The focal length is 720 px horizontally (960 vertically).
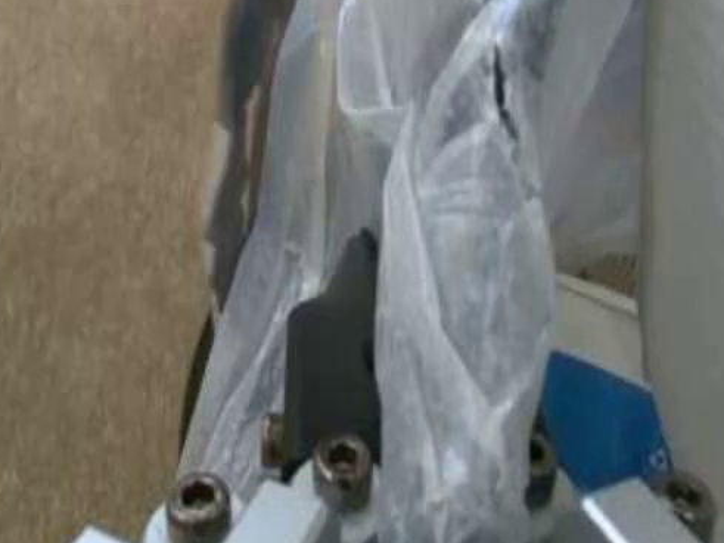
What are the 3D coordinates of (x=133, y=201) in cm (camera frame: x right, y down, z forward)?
(-13.2, -3.0, 40.9)

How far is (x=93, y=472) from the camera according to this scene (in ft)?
1.119

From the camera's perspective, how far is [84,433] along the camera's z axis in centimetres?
34.7

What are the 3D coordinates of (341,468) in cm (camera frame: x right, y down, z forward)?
(-0.3, 2.1, 10.2)

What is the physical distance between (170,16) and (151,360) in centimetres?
19.1

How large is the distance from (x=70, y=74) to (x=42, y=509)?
203 mm

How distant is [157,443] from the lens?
14.08 inches

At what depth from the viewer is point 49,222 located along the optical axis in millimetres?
385

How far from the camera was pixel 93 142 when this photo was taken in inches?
16.32

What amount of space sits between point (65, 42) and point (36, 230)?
10.6cm

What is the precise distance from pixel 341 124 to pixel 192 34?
34.9 cm

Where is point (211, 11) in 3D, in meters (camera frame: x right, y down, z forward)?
(-0.103, -0.133, 0.489)

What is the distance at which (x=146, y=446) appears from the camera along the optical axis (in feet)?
1.167

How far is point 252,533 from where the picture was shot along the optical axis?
8.3 centimetres

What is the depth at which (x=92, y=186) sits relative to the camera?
15.86 inches

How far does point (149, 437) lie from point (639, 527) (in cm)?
30.9

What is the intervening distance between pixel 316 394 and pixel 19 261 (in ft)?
1.008

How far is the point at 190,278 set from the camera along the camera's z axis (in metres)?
0.402
